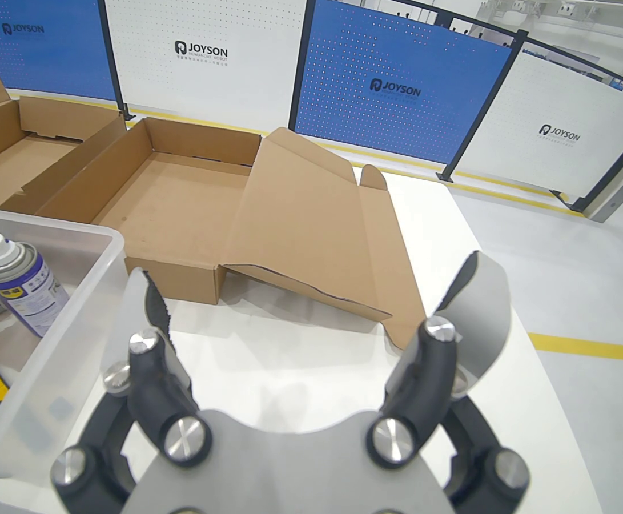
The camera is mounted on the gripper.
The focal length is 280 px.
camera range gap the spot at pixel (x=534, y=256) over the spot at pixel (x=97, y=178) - 159.2 cm.
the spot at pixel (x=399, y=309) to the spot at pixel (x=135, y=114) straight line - 283.1 cm.
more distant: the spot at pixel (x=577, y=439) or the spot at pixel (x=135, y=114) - The spot at pixel (x=135, y=114).
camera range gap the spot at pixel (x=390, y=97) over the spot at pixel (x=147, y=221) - 177.7 cm.
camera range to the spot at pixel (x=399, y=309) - 35.8 cm.
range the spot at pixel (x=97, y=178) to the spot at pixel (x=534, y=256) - 245.7 cm.
